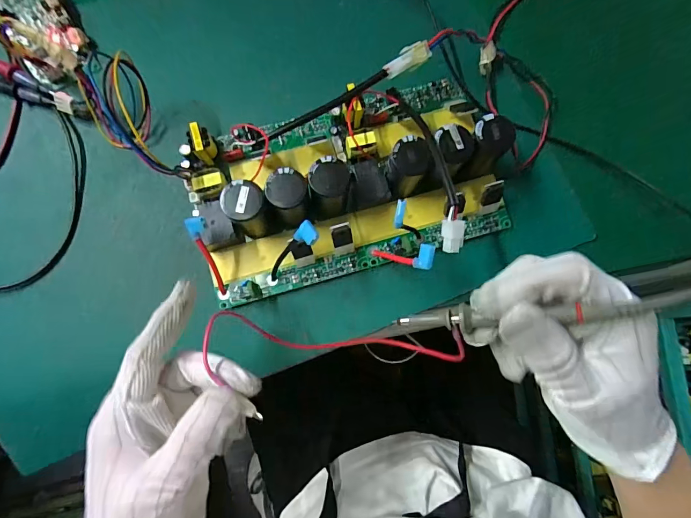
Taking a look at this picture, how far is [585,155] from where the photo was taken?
1.086 ft

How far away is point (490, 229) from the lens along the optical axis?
32.0cm

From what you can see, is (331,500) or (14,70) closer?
(14,70)

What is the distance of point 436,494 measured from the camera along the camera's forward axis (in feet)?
1.235

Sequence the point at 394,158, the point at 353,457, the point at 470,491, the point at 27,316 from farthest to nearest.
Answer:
1. the point at 353,457
2. the point at 470,491
3. the point at 27,316
4. the point at 394,158

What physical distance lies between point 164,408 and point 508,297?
19.2cm

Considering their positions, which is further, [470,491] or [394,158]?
[470,491]

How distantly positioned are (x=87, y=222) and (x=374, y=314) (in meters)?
0.240

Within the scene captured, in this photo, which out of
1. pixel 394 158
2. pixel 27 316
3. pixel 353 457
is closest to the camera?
pixel 394 158

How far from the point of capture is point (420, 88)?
0.334 meters

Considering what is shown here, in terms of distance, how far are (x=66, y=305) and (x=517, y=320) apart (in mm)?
326

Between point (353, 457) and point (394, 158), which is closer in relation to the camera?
point (394, 158)

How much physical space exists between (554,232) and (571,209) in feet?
0.079

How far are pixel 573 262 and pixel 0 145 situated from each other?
41.9cm

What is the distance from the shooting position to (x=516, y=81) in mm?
344

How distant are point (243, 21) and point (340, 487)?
0.491m

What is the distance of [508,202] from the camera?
12.75 inches

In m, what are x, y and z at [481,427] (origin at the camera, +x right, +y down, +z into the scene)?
(0.160, 0.199, 0.461)

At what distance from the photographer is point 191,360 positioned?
9.03 inches

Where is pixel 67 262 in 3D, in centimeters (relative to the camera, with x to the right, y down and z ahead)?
(-21.8, 0.3, 30.7)

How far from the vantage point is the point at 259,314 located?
30.5cm

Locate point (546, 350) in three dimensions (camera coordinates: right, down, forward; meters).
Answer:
(0.091, 0.041, 0.176)

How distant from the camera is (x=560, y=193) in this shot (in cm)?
32.4
